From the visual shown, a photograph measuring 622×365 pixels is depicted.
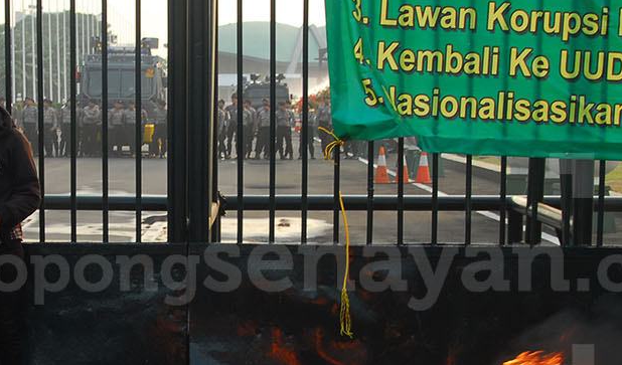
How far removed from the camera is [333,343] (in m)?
6.93

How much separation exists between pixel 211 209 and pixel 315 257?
73 centimetres

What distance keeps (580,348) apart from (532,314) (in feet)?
1.08

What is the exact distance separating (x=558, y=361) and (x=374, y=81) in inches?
74.8

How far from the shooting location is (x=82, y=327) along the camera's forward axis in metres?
6.91

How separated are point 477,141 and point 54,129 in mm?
29941

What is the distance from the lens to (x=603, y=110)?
668cm

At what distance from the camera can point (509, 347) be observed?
22.9 ft

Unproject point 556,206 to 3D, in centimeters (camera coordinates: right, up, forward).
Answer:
(181, -19, 932)

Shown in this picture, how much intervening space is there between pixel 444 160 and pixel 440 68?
25519 mm

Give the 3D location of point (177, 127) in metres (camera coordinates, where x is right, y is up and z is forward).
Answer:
(-0.75, 0.31, 6.90)

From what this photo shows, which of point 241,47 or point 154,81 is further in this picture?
point 154,81

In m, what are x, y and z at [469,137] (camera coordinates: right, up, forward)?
(0.84, 0.24, 6.67)

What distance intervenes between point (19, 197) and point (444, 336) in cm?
250

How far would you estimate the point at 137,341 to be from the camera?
6.91 meters

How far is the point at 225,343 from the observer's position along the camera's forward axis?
689 cm

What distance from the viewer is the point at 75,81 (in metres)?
7.04

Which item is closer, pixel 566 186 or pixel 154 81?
pixel 566 186

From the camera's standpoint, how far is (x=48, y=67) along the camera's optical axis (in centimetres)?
2356

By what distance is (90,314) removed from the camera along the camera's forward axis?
6.91 meters

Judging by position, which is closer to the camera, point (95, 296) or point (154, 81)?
point (95, 296)
